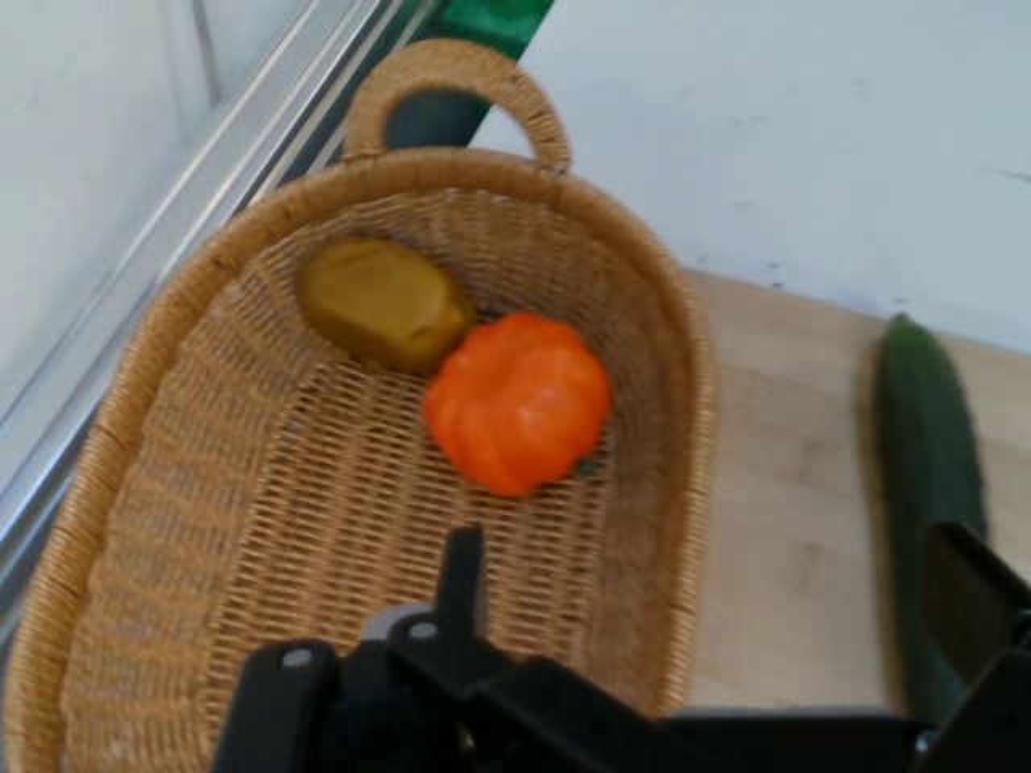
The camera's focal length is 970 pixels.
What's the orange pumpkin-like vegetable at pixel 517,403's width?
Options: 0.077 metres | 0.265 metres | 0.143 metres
0.077 metres

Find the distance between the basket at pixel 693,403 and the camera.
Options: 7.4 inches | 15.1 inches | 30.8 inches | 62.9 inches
15.1 inches

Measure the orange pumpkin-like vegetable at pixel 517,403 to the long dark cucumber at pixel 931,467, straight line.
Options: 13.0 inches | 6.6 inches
6.6 inches

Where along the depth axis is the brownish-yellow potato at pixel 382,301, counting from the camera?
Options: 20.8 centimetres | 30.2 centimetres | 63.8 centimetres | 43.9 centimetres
43.9 centimetres

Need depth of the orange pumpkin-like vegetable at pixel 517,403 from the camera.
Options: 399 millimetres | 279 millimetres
399 millimetres

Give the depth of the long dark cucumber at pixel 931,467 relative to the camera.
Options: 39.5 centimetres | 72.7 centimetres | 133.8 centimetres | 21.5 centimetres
39.5 centimetres

